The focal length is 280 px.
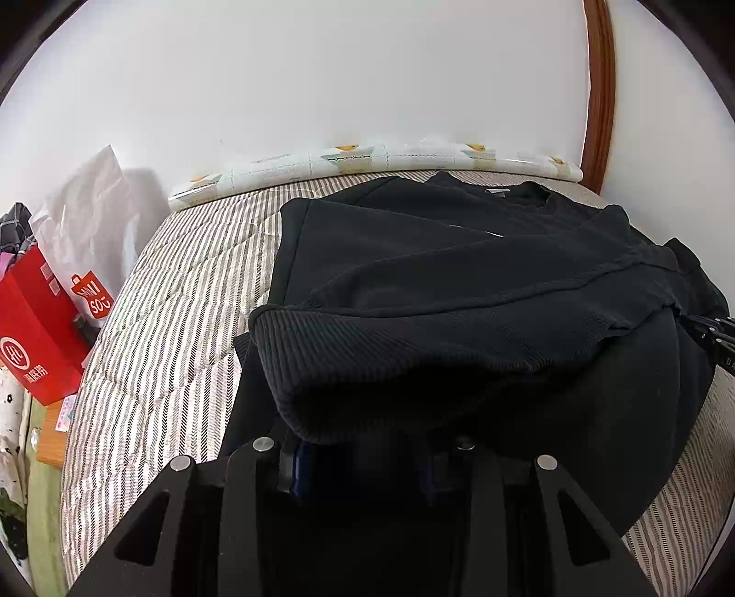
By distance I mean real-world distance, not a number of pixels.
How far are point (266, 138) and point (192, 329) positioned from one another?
342 mm

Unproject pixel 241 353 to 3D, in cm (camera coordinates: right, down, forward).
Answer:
(-7.3, 2.2, 15.7)

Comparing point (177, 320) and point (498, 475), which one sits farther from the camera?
point (177, 320)

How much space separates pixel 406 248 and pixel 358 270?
1.83 inches

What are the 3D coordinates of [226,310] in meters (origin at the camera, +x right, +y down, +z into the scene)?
(-0.102, -0.005, 0.193)

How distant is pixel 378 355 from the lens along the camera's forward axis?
0.083 m

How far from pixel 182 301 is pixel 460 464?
23.3 cm

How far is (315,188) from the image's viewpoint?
1.215ft

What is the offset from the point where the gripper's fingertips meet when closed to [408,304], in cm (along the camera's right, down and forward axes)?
(2.6, -4.2, 2.7)

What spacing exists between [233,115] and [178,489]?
468 millimetres

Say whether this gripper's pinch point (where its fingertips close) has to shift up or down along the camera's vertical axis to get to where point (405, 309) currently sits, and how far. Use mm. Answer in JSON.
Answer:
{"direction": "up", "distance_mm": 39}

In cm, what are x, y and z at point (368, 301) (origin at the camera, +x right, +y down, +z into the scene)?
(0.3, -0.9, 16.2)

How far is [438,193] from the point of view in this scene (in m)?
0.264

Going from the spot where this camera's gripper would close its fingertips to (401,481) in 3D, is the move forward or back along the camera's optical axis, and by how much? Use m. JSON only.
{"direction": "back", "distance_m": 0.027}

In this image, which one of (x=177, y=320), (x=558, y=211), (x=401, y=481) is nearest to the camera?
(x=401, y=481)

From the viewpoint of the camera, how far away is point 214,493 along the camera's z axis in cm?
6.2

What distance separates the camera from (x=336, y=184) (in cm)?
37.5

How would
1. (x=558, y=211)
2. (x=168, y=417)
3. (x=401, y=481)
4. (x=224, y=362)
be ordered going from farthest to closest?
1. (x=558, y=211)
2. (x=224, y=362)
3. (x=168, y=417)
4. (x=401, y=481)

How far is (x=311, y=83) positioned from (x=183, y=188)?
25.4 centimetres

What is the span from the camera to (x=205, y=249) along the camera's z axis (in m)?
0.260

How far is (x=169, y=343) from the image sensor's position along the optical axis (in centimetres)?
17.1

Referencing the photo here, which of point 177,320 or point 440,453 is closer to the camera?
point 440,453

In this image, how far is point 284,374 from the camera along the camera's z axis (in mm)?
79

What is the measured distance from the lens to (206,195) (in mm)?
350

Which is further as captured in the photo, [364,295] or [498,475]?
[364,295]

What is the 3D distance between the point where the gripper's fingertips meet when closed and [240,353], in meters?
0.080

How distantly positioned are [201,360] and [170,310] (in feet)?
0.246
